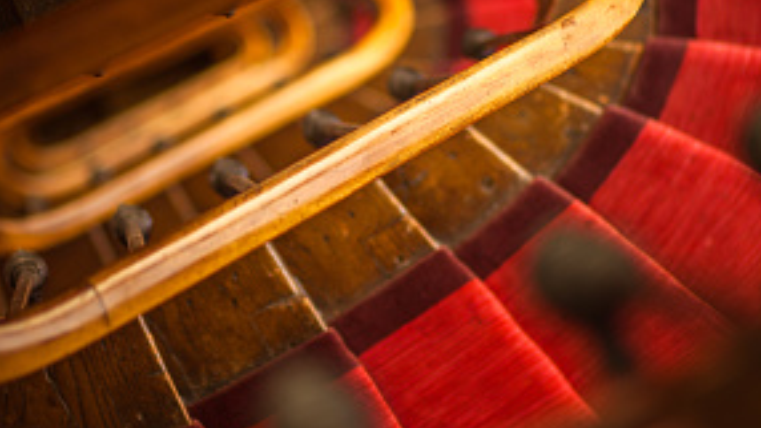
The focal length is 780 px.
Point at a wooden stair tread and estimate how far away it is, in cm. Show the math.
Position in the image: (232, 325)
Opposite edges: (166, 362), (299, 288)
Span in the image = √((299 - 166)² + (362 - 288)²) = 152 px
True span ≈ 28.4 cm
Depth = focal length · true span / span in the image = 780 · 28.4 / 152 = 145.7 cm
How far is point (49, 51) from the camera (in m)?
0.77
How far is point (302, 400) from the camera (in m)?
0.75
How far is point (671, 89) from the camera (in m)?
1.75
